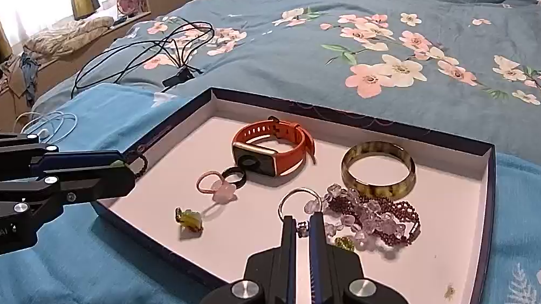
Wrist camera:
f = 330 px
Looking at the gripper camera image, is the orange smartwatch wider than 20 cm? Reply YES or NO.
NO
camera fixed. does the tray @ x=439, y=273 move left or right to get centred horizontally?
left
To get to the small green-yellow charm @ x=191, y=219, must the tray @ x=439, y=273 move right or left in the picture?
left
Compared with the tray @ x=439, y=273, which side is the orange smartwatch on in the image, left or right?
left
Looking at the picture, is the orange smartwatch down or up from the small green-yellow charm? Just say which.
up
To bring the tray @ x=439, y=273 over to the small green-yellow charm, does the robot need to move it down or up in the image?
up
